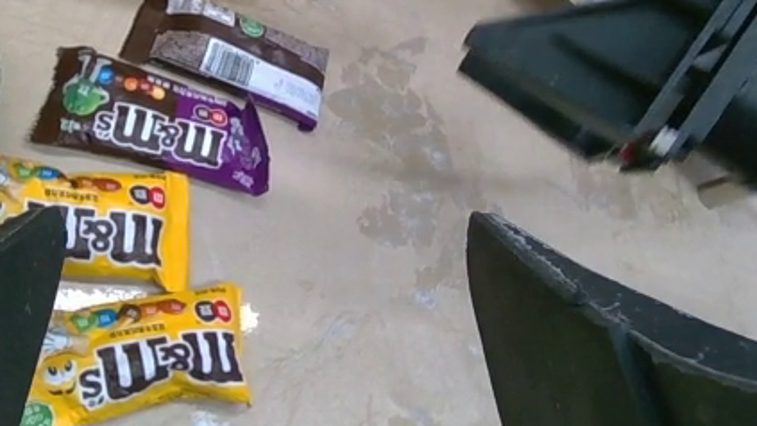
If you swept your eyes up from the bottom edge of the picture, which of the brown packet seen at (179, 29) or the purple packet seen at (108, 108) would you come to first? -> the purple packet
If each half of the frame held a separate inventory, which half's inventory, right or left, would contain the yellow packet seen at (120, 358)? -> left
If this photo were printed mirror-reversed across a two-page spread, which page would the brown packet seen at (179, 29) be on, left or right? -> right
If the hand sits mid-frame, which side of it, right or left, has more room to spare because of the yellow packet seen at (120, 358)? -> right
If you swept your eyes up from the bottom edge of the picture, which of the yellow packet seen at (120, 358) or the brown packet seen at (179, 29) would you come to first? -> the yellow packet
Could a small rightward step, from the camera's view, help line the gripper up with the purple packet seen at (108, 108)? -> no
